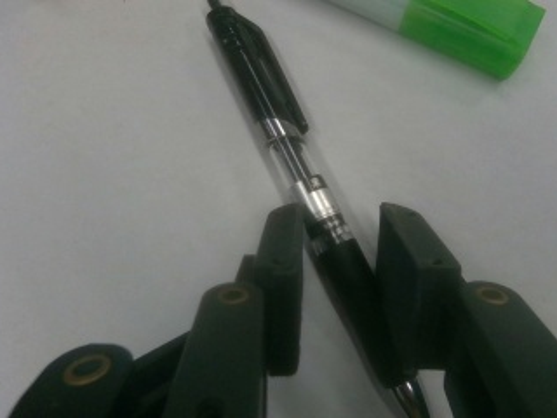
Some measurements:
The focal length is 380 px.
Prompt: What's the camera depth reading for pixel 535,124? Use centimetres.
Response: roughly 11.7 cm

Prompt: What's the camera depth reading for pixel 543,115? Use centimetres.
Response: roughly 11.8 cm

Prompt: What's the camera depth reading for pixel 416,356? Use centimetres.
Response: roughly 7.1 cm

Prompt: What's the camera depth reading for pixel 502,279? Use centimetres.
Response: roughly 10.7 cm

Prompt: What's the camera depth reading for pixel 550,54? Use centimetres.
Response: roughly 12.3 cm

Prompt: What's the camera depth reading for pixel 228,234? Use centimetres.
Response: roughly 11.8 cm

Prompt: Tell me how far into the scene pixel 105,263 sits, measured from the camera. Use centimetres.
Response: roughly 12.0 cm

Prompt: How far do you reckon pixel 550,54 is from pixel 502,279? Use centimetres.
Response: roughly 8.1 cm

